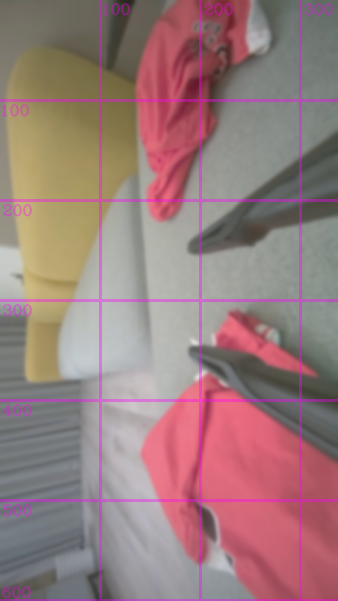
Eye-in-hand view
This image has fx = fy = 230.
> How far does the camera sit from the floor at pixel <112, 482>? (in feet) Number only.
5.7
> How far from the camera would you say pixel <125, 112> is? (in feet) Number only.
2.2
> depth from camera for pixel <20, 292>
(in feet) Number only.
7.9
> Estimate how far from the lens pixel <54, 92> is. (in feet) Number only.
1.9
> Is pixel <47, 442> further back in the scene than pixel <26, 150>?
Yes.
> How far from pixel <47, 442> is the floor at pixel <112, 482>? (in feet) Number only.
5.4
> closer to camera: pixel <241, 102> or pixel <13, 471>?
pixel <241, 102>
